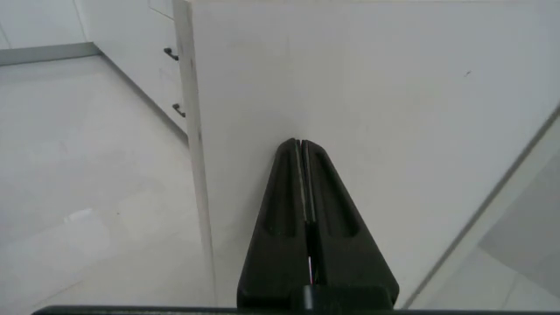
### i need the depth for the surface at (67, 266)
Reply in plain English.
The surface at (67, 266) appears at a camera distance of 81.9 centimeters.

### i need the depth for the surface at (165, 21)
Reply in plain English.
The surface at (165, 21) appears at a camera distance of 96.8 centimeters.

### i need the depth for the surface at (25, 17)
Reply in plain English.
The surface at (25, 17) appears at a camera distance of 164.7 centimeters.

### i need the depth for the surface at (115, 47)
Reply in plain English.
The surface at (115, 47) appears at a camera distance of 156.0 centimeters.

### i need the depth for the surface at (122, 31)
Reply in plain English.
The surface at (122, 31) appears at a camera distance of 137.8 centimeters.

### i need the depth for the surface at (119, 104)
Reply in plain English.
The surface at (119, 104) appears at a camera distance of 159.2 centimeters.

